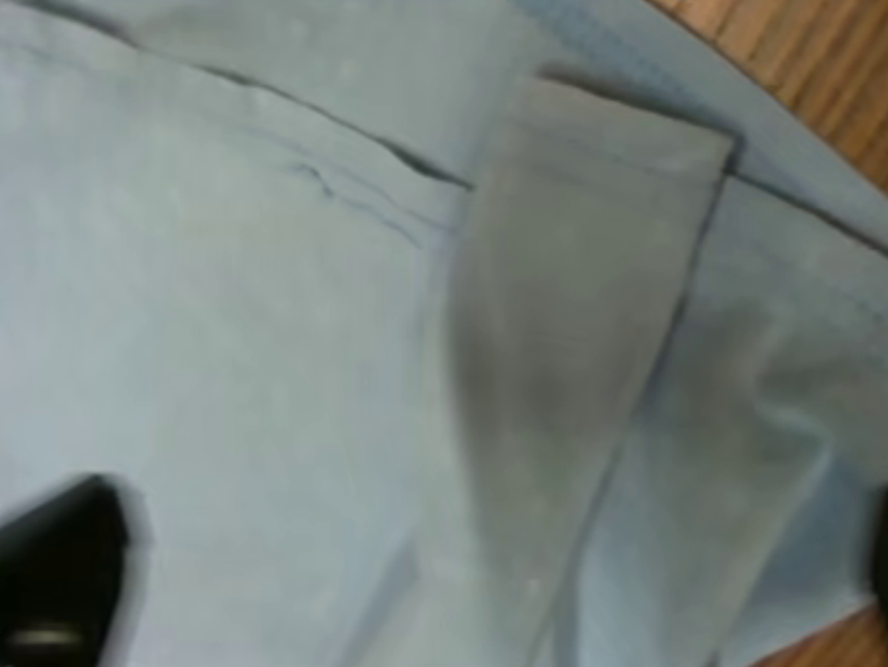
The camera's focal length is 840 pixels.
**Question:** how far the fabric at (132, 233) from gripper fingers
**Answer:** 143 millimeters

